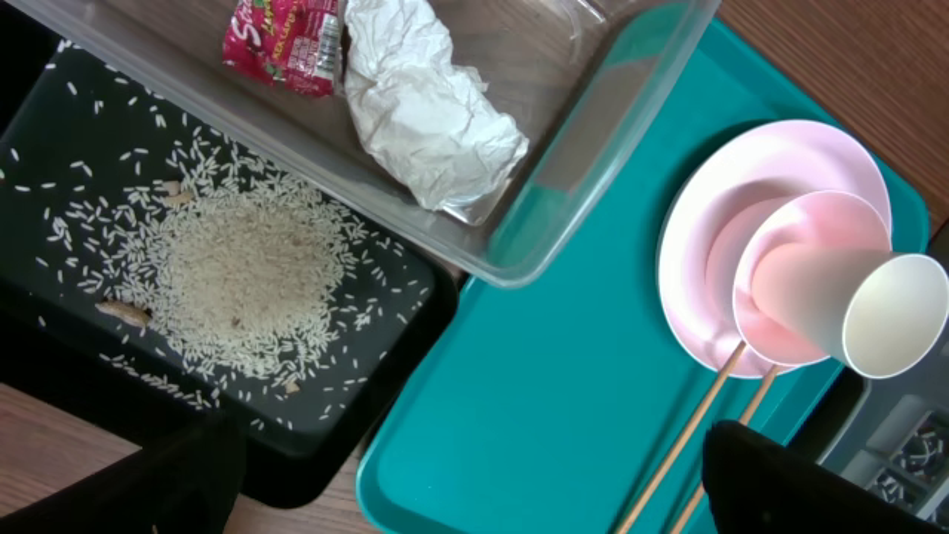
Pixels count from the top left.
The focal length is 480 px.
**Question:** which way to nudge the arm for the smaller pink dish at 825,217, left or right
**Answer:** Right

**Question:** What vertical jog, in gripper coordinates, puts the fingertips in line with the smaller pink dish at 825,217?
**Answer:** Down 1.6 inches

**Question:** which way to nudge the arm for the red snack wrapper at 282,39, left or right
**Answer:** Left

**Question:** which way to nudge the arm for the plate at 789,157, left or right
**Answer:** Right

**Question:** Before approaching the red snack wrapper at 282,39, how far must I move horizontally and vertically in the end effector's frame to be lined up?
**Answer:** Left 4.1 inches, up 2.7 inches

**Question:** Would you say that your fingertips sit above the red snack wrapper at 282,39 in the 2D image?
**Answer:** No

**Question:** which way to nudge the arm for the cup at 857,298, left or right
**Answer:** Right

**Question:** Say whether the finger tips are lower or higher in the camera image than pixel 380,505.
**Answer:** Higher

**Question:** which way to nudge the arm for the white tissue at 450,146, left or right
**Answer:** Left

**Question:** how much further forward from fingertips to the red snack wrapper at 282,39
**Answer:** Approx. 8.4 inches

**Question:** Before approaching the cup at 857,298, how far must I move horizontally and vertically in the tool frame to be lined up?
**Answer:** Right 8.5 inches, down 2.4 inches

